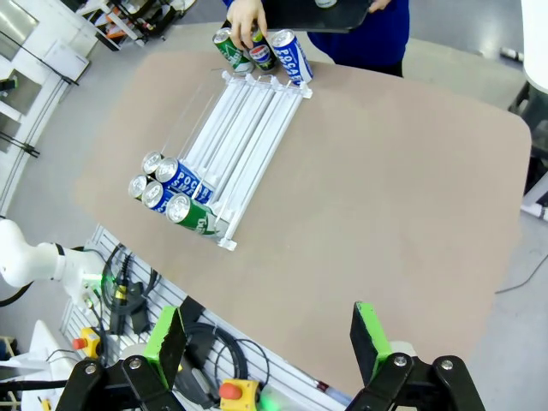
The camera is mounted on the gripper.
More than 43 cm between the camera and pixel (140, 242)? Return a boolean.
True
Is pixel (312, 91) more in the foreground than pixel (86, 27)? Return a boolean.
True
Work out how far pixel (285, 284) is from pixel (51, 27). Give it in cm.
Roughly 437.1 cm.
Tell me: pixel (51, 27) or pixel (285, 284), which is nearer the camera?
The closer one is pixel (285, 284).
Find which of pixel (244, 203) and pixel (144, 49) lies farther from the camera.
I think pixel (144, 49).
